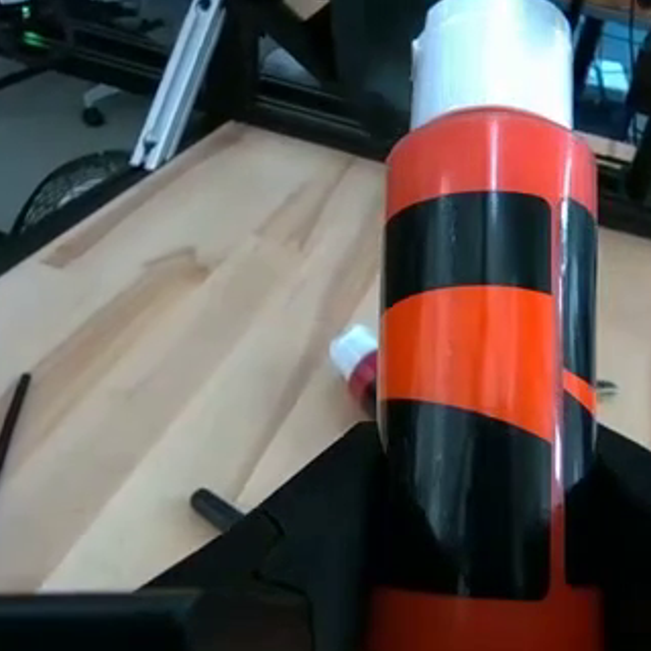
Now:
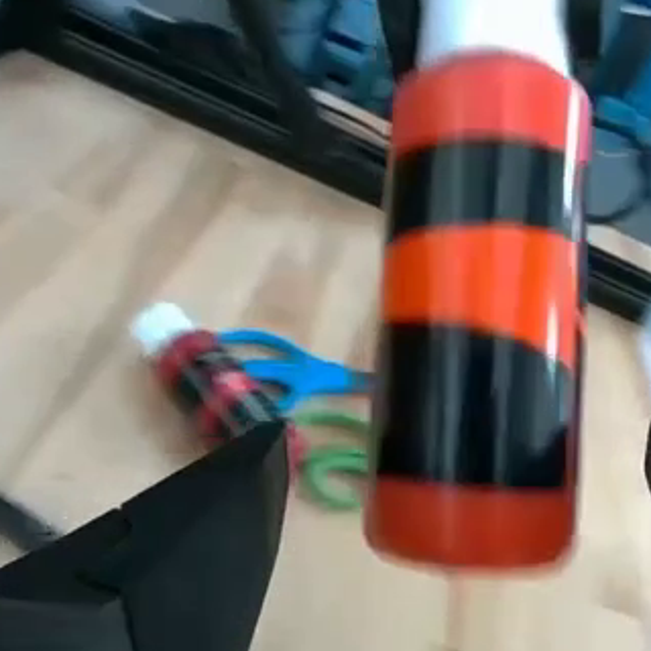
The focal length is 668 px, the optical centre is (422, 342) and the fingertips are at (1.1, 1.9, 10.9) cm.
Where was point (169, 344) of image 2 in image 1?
[362, 364]
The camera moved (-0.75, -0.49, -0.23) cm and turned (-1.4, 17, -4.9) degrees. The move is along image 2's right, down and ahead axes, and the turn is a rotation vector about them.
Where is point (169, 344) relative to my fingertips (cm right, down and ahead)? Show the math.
Same point in image 1: (362, 364)
Lens distortion: small
Corrected for the turn = (362, 364) rotated by (1.4, -17, 4.9) degrees = (150, 334)
Shift in x = 150 - 169 = -19 px
Pixels from centre = 150 - 422 = -272 px
Depth = (focal length * move right - pixels from centre * move ahead) / shift = (668 * (-0.75) - (-272) * (-0.23)) / (-19) = (-501 - 62.56) / (-19) = -563.56 / (-19) = 29.7 cm
Right of the camera = (x - centre x) * depth / focal length = (169 - 422) * 29.7 / 668 = -11.2 cm
Down from the camera = (y - centre y) * depth / focal length = (344 - 342) * 29.7 / 668 = 0.1 cm
From the fingertips = (right, down, depth) - fingertips = (-11.2, 0.1, 29.7) - (1.1, 1.9, 10.9) = (-12.3, -1.8, 18.8) cm
Between the fingers? no
